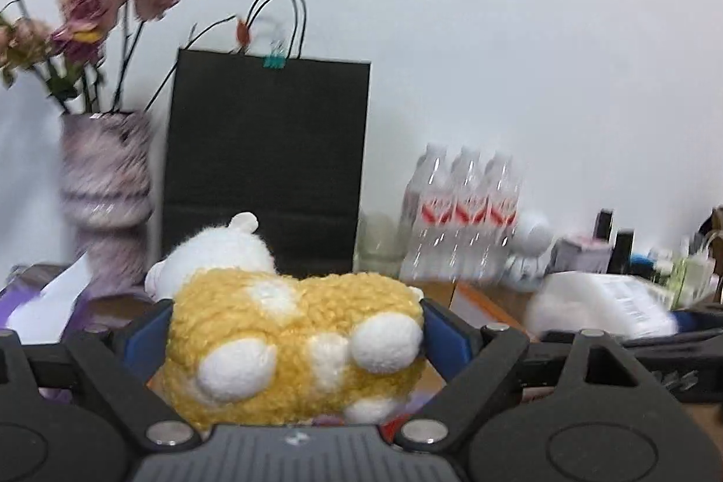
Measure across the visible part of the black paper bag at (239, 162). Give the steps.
Actual size ≈ 25.0 cm
Opposite edges: (166, 156), (361, 172)
Size in the image = √((361 − 166)² + (172 − 156)²) = 196 px
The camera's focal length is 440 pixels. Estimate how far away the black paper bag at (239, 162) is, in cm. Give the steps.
Distance from the camera = focal length × actual size / size in the image = 440 × 25.0 / 196 = 56.1 cm
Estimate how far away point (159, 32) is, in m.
0.608
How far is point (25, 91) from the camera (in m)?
0.602
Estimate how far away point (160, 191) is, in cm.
62.8
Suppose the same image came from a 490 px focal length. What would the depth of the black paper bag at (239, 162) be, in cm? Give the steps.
Distance from the camera = focal length × actual size / size in the image = 490 × 25.0 / 196 = 62.5 cm
